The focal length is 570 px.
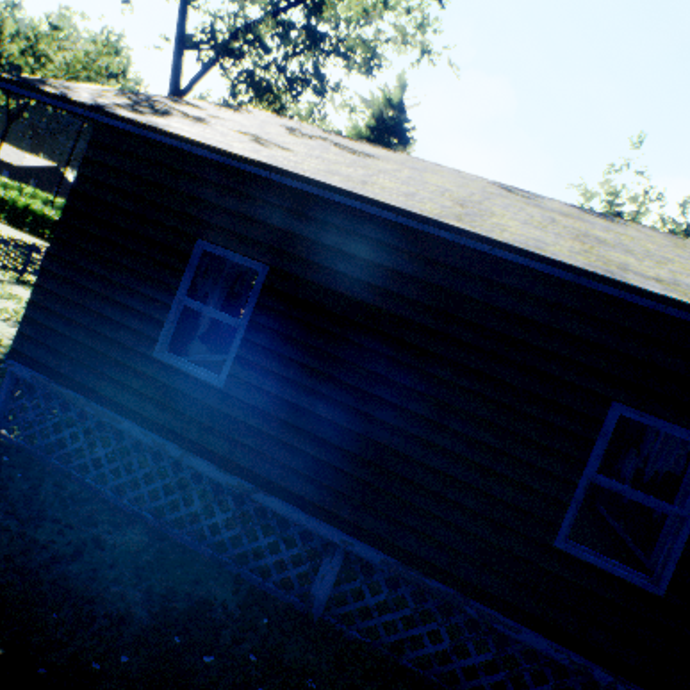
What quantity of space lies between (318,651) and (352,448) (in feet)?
6.84

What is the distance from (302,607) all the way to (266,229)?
4428 millimetres

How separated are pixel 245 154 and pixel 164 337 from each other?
2719mm

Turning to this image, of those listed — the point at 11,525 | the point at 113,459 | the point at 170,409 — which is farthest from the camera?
the point at 113,459

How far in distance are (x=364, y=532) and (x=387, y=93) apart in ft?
96.5

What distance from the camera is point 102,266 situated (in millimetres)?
7266

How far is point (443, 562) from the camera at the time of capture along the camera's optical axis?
642 cm

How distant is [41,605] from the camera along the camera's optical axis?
5051 mm

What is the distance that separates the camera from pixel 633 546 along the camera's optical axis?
12283 millimetres

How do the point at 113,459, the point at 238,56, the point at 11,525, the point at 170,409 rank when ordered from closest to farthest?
the point at 11,525, the point at 170,409, the point at 113,459, the point at 238,56

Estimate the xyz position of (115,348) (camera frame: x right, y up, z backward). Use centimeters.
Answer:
(-300, -4, -722)

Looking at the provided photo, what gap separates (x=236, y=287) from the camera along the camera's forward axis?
530 inches

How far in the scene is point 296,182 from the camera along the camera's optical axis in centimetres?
547

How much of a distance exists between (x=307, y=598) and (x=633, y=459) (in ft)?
33.3

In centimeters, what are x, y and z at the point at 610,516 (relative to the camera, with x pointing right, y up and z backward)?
(612, -393, -1424)

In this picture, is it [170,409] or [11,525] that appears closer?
[11,525]

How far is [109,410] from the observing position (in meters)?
7.20

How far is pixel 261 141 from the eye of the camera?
6.94 m

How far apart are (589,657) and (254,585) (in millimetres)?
3561

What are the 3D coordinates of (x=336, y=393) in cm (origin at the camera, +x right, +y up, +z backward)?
(-12, -54, -665)

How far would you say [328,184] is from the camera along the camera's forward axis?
209 inches

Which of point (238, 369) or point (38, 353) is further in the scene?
point (38, 353)

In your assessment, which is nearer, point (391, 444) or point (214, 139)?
point (214, 139)
